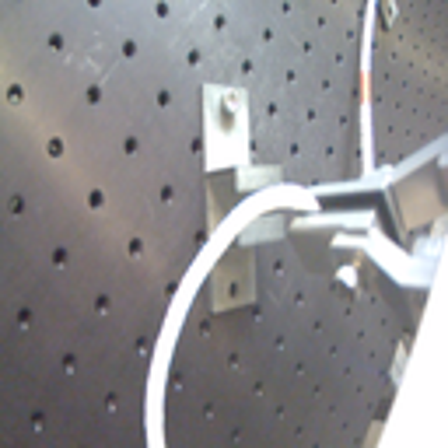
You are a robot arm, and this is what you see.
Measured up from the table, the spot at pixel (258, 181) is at 1.1 inches.
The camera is 6.0 inches above the table.
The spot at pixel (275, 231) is 1.1 inches above the table.
